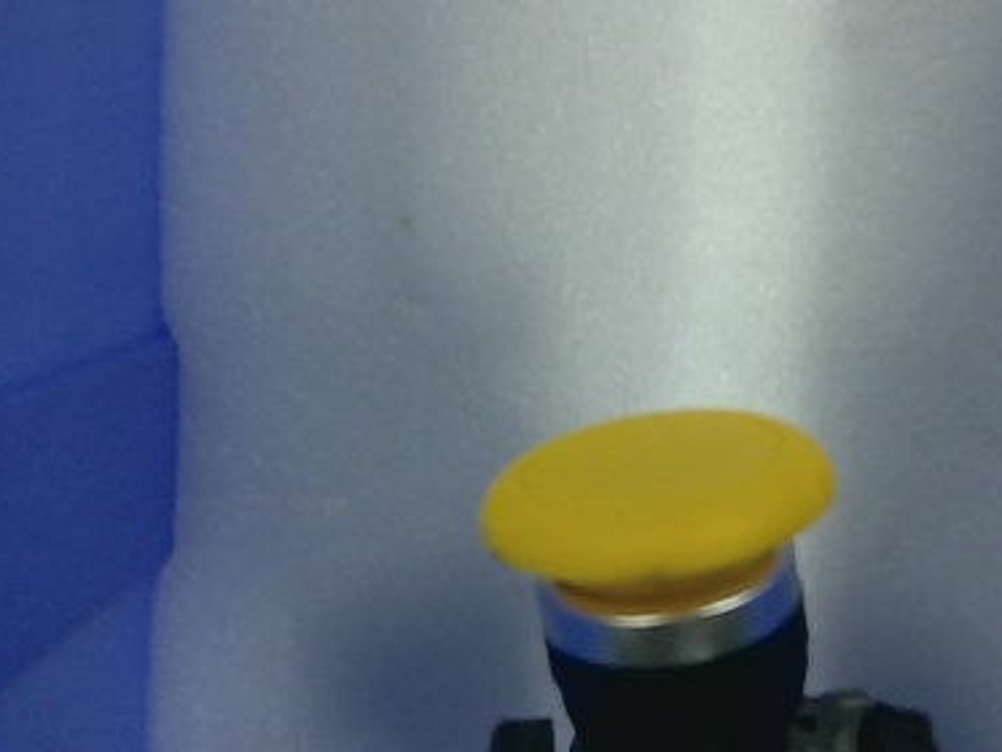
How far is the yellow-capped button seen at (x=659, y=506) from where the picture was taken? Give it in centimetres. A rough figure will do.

About 14cm from the camera.

